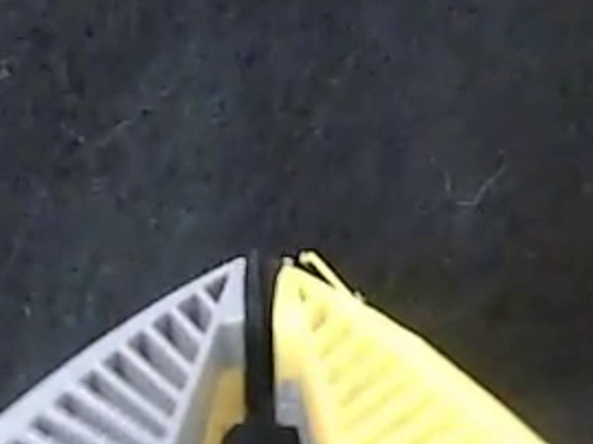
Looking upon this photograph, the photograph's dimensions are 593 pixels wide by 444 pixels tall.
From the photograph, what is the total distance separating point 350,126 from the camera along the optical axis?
139mm

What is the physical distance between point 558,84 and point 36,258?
0.08 m

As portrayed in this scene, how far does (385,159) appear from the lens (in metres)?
0.14

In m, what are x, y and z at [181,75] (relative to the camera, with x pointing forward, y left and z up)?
(0.140, 0.016, 0.021)

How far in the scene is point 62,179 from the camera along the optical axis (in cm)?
14.0

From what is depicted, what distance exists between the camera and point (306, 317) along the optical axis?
0.390 ft

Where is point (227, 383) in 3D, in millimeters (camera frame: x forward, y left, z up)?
(116, 8, -18)

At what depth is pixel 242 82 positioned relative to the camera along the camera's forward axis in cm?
14.0

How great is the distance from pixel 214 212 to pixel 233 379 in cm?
3.0

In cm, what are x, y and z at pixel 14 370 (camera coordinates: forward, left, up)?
(14.0, 3.9, -2.0)

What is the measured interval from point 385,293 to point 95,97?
0.05 m

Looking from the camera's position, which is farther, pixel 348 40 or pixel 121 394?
pixel 348 40

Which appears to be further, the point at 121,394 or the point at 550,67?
the point at 550,67

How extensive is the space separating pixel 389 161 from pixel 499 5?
0.03 meters

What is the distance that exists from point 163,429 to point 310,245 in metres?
0.05

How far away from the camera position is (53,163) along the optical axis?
14.0 centimetres

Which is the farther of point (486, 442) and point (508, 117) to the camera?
point (508, 117)

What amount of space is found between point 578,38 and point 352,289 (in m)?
0.05

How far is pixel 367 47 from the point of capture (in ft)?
0.46

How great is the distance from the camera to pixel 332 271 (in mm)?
139

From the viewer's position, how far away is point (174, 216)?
14.0cm
